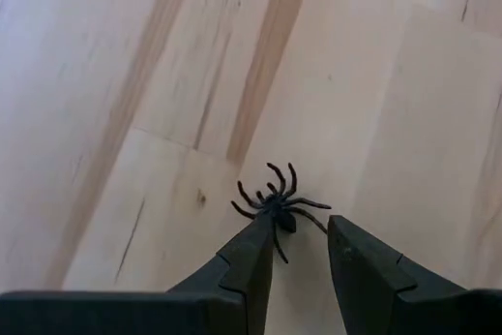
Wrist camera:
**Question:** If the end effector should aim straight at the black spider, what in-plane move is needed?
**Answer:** 10 mm to the left, then 8 mm up

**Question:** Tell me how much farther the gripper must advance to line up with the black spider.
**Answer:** 6 mm

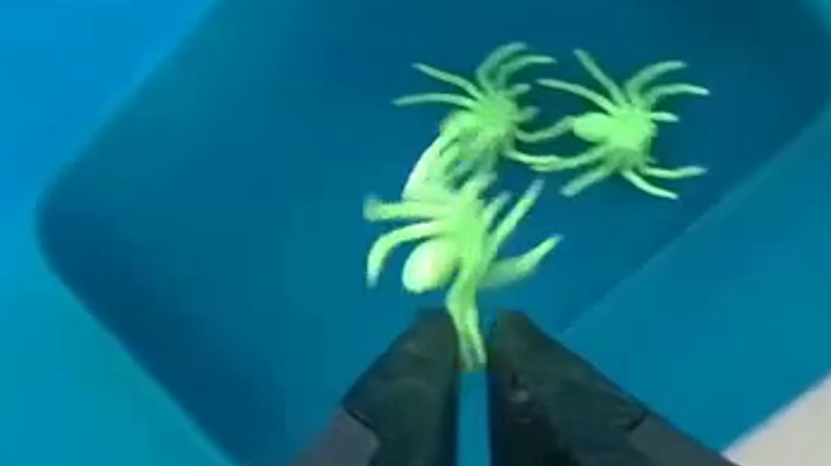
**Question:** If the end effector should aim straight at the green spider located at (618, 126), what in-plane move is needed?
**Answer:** 33 mm to the right, then 18 mm up

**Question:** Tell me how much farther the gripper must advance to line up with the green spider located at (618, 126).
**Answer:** 60 mm

